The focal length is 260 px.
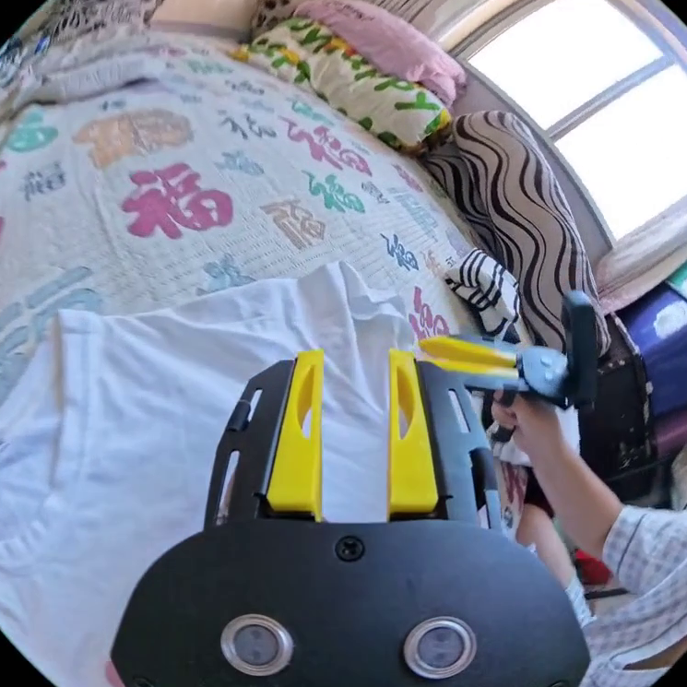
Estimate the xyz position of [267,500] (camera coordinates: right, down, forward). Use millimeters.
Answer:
(-22, 43, 63)

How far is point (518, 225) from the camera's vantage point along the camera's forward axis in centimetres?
67.4

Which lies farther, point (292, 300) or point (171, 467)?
point (292, 300)

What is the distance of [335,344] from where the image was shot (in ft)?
0.846

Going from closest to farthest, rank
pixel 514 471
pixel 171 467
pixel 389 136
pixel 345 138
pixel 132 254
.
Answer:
pixel 171 467 → pixel 132 254 → pixel 514 471 → pixel 345 138 → pixel 389 136

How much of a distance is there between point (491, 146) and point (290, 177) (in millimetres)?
813

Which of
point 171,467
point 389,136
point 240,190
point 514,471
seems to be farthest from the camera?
point 389,136

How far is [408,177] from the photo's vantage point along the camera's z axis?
2.173 ft

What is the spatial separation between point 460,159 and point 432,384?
1133 mm

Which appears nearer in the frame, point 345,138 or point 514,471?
point 514,471

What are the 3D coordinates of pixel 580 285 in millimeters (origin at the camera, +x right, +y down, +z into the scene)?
(785, -197, 625)

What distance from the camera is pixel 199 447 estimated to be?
0.155 m

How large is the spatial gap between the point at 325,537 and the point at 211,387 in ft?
0.524

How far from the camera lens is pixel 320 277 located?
285mm

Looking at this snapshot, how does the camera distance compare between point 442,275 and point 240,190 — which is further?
point 442,275

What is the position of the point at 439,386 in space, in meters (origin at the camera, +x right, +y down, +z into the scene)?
(0.037, 0.017, 0.094)

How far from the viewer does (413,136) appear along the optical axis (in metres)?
0.701

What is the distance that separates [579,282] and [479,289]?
1.856 ft

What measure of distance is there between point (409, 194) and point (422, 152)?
1.778ft

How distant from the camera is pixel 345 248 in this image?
33.1 centimetres

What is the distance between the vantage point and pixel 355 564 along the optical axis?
1.65 inches

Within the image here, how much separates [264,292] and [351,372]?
4.50 inches

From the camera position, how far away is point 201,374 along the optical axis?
176 millimetres
